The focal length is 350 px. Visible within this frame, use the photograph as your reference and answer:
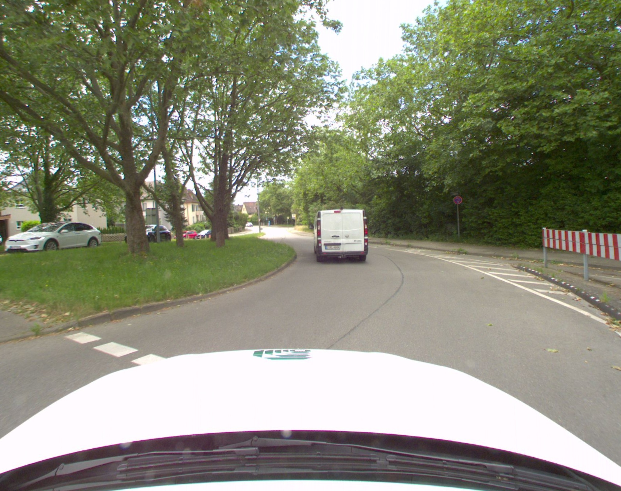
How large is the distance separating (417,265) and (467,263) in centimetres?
191

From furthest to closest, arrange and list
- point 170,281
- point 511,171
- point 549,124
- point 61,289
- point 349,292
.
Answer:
1. point 511,171
2. point 549,124
3. point 349,292
4. point 170,281
5. point 61,289

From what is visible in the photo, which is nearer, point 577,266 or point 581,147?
point 577,266

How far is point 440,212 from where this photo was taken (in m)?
21.9

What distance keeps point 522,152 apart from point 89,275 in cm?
1618

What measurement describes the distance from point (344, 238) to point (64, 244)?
13871mm

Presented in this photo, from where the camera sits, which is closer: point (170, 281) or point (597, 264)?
point (170, 281)

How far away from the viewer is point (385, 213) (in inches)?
1068

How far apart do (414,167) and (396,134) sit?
2.41 metres

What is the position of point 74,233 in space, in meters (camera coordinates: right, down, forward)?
(-12.20, -0.58, 17.13)

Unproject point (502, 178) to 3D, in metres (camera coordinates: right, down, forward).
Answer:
(8.66, -3.06, 16.95)

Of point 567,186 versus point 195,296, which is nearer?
point 195,296

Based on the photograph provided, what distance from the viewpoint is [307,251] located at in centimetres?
1779

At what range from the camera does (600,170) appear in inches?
523

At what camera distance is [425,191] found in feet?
75.3

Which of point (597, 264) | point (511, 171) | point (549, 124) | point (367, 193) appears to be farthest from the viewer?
point (367, 193)

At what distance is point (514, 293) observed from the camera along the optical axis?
767cm

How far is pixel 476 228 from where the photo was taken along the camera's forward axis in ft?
62.7

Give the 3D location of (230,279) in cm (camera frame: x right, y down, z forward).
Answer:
(-196, 80, 848)

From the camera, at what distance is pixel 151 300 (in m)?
6.21

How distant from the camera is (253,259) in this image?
38.2ft

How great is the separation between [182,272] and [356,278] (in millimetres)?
4598

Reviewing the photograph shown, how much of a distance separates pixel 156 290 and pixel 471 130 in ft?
48.8
